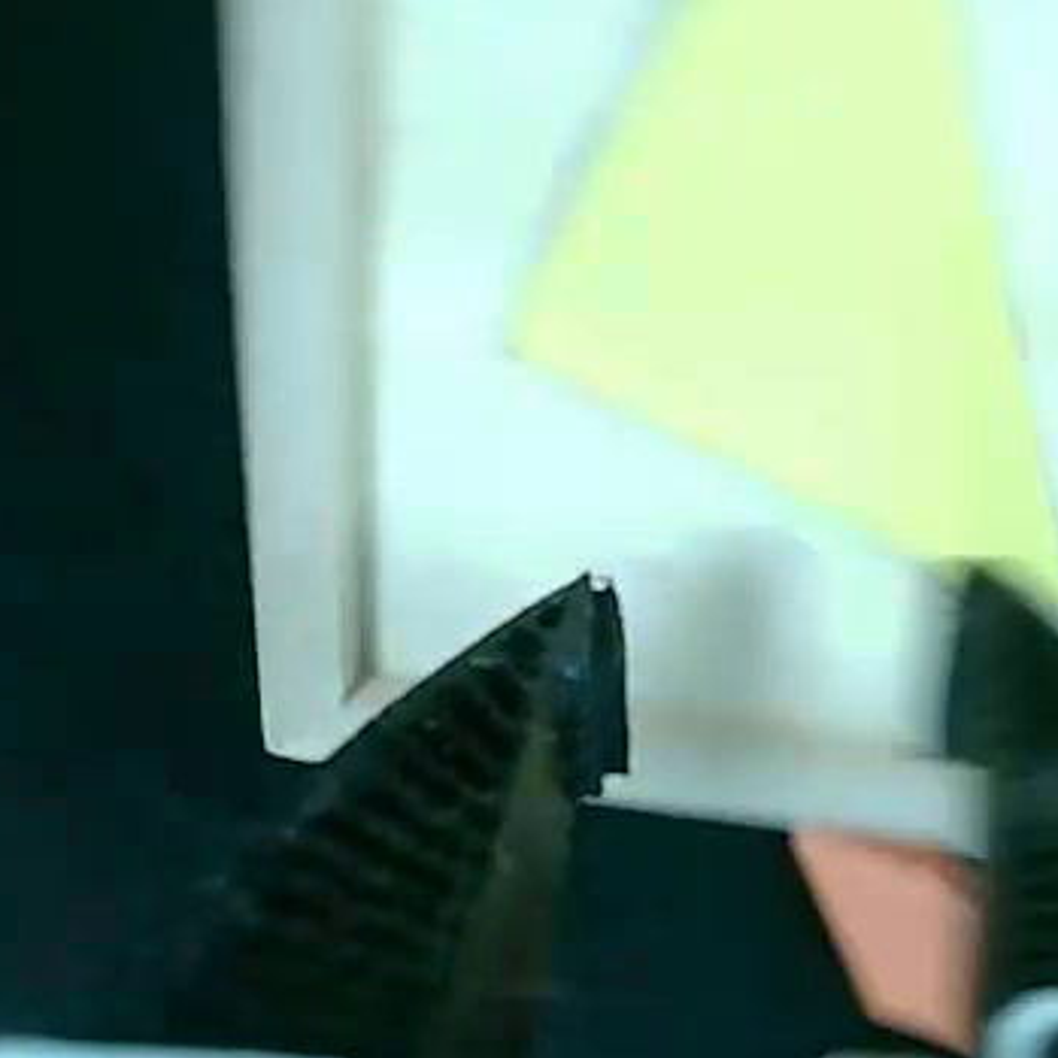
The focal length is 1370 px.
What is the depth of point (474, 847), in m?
0.10
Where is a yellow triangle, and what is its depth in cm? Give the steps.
Location: (768, 277)
Endpoints: (558, 235), (973, 160)
Size in pixels = sqrt((973 - 558)**2 + (235 - 160)**2) = 422 px
Physical size ~ 4.5 cm
Distance = focal length * physical size / size in pixels = 1370 * 4.5 / 422 = 14.6 cm
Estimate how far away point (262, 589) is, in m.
0.17
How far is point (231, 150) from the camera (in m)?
0.14
